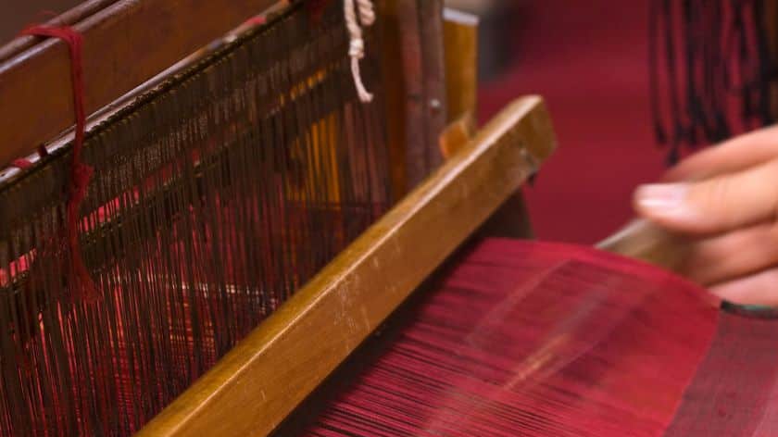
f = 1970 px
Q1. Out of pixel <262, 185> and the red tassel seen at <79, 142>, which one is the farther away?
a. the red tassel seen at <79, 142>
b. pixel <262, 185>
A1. b

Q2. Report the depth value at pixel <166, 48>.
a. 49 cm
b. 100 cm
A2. b

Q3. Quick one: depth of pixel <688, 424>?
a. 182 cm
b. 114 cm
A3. b

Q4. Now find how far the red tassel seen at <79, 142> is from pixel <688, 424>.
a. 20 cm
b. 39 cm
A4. b

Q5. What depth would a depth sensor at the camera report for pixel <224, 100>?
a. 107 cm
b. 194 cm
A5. a

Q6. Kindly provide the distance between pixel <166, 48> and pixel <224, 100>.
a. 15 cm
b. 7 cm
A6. b

